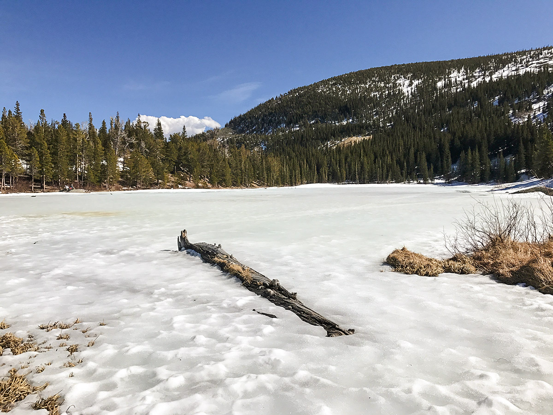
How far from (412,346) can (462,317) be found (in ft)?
4.70

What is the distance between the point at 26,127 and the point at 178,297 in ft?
329

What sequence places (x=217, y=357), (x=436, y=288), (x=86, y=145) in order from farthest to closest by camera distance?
1. (x=86, y=145)
2. (x=436, y=288)
3. (x=217, y=357)

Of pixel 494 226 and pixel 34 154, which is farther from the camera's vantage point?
pixel 34 154

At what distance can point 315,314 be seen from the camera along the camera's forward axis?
4.45m

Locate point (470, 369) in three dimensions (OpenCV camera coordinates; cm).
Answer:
(211, 176, 302)

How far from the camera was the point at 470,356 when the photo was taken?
3277mm

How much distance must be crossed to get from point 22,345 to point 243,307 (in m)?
3.02

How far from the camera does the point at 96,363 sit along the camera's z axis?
10.6 ft

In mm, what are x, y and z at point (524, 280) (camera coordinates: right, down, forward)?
(5000, 1462, 5598)

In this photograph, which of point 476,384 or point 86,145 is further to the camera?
point 86,145

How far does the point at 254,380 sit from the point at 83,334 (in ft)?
8.96

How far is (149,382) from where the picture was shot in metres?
2.90

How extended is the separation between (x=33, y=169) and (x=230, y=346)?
2621 inches

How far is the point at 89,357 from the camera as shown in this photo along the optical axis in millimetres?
3348

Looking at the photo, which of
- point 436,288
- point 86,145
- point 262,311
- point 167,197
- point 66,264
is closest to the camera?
point 262,311

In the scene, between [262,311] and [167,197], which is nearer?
[262,311]

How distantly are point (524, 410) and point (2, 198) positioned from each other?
52.2m

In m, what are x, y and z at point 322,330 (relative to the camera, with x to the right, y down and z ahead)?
(0.68, 1.82, 4.09)

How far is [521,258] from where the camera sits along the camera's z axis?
6.36 meters

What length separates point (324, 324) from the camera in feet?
13.8

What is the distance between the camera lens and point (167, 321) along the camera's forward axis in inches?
175

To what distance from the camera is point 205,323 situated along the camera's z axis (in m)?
4.39
